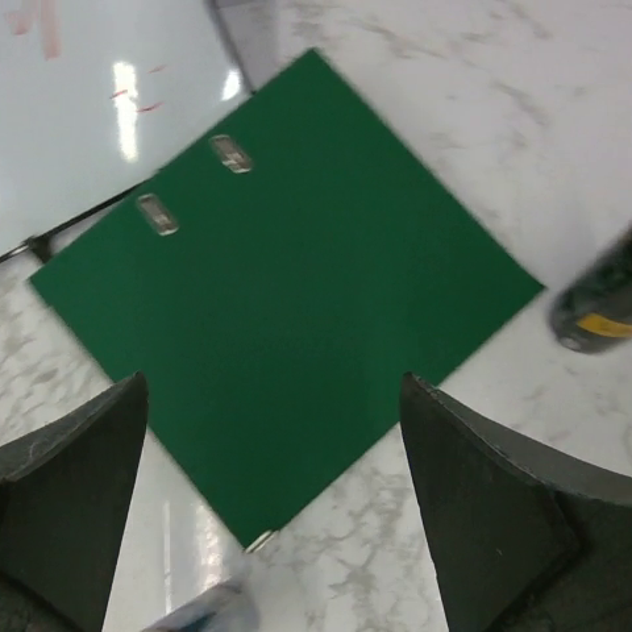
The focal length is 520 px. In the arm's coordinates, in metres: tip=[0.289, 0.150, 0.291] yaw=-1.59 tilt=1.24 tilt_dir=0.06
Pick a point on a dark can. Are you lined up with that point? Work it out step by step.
Dark can: pixel (630, 279)
Going straight down, the gripper lands at: (350, 466)
Gap right in the image ≈ 0.169 m
Gap up in the image ≈ 0.085 m
Image right, in the arm's axes = (cos(yaw), sin(yaw)) = (cos(-1.59), sin(-1.59)) = (-0.019, -1.000)
Image up, in the arm's axes = (-sin(yaw), cos(yaw)) = (1.000, -0.019)
Move = gap right × image right + gap up × image up = 0.169 × (-0.019, -1.000) + 0.085 × (1.000, -0.019) = (0.082, -0.171) m
Target = tip + move = (0.289, 0.150) + (0.082, -0.171) = (0.371, -0.021) m
Length of the move = √(0.082² + (-0.171)²) = 0.190 m
Lined up (within 0.02 m)? 0.190 ≥ 0.02, so no
